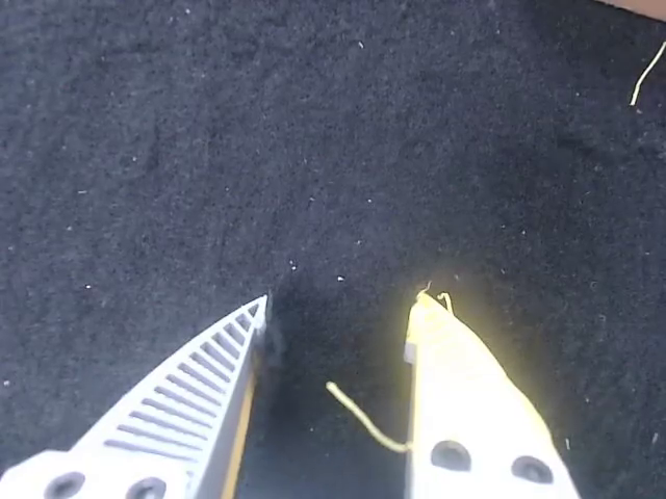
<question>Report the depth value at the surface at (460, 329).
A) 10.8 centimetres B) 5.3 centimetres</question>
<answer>A</answer>
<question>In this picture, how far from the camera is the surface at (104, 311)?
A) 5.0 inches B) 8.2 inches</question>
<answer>A</answer>
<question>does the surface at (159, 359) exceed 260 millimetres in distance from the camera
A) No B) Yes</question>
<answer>A</answer>
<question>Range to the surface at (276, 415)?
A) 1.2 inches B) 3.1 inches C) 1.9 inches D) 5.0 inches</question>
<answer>D</answer>
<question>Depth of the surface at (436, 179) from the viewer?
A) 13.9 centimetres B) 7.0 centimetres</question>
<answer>A</answer>
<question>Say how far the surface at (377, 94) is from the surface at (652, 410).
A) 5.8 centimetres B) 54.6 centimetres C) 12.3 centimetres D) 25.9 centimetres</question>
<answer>C</answer>
